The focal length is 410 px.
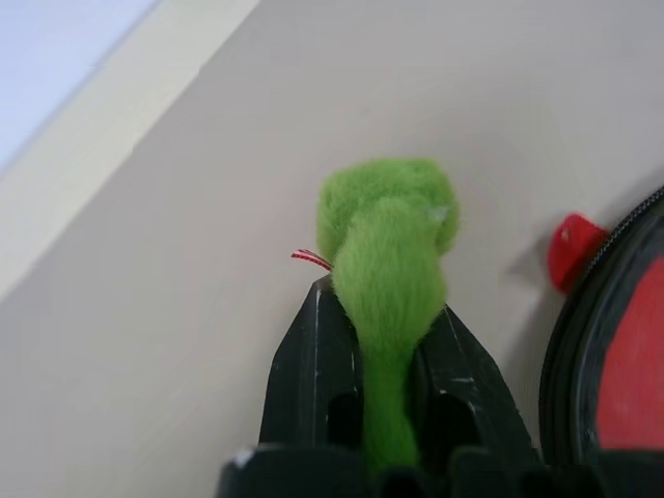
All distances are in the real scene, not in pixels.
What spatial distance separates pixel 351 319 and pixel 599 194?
0.115 metres

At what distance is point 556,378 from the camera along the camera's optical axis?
119 millimetres

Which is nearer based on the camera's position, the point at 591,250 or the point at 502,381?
the point at 502,381

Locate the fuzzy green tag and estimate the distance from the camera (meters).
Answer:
(388, 222), 0.078 meters

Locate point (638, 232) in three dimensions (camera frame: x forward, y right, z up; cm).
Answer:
(12.2, 9.3, 0.6)

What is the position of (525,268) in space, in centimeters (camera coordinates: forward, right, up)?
(13.9, 6.7, -0.6)

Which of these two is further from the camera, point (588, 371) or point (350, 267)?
point (588, 371)

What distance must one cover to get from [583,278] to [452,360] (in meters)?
0.084

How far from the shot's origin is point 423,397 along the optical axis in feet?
0.209

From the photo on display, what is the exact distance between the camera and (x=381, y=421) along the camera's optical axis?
6.7 centimetres

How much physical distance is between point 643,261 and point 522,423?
3.45 inches

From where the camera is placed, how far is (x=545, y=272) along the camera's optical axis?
0.446 ft

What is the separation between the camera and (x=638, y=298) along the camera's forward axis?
0.117 metres

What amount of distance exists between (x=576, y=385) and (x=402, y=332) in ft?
0.250

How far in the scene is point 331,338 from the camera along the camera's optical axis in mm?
69

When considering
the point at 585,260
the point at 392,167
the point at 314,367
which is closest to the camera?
the point at 314,367

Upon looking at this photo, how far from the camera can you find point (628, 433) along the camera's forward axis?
0.109 m

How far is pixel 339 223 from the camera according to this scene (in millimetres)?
90
